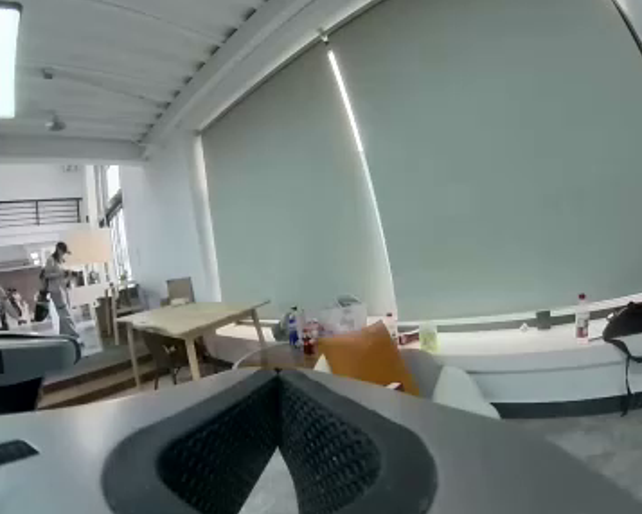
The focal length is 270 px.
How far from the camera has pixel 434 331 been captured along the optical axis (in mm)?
1421

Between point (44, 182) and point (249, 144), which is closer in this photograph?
point (249, 144)

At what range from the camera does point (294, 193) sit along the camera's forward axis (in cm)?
206.1

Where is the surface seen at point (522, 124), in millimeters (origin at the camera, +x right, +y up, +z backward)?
(1039, 635, -1166)

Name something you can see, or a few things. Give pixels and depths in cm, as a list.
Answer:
- cushion [365,353]: 122.7 cm

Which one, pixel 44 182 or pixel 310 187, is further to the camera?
pixel 44 182

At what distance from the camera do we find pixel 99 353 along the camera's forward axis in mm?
2622

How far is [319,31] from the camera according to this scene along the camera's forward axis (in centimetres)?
162.4

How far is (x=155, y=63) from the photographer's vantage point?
175.8 cm

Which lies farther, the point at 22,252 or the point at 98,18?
the point at 22,252

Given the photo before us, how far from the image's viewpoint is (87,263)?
11.615ft

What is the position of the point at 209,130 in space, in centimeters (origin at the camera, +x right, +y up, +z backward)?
(-114.3, 132.8, -252.1)

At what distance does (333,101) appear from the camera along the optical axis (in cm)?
173.8

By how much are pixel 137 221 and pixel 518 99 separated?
14.625ft

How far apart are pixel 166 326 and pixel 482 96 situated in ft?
7.665

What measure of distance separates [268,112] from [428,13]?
4.553ft

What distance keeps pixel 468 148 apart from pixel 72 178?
6.261 m

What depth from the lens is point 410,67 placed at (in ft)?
4.595
